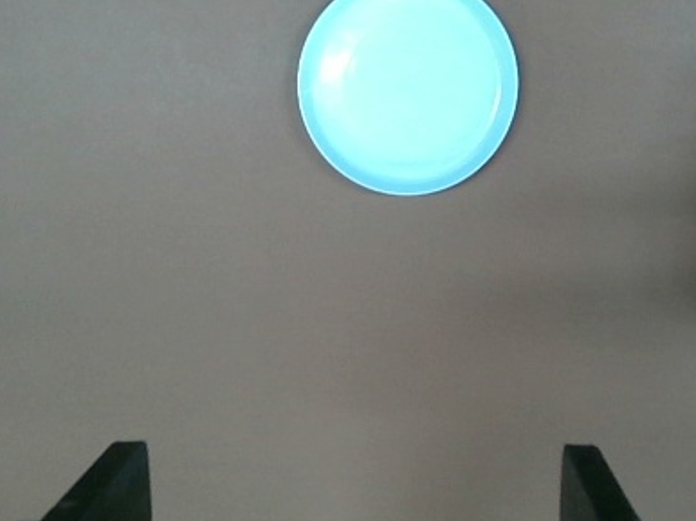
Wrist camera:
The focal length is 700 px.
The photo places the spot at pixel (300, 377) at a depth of 66 cm.
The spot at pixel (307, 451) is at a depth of 68 cm.
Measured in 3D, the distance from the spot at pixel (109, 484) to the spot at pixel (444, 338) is 52 cm.
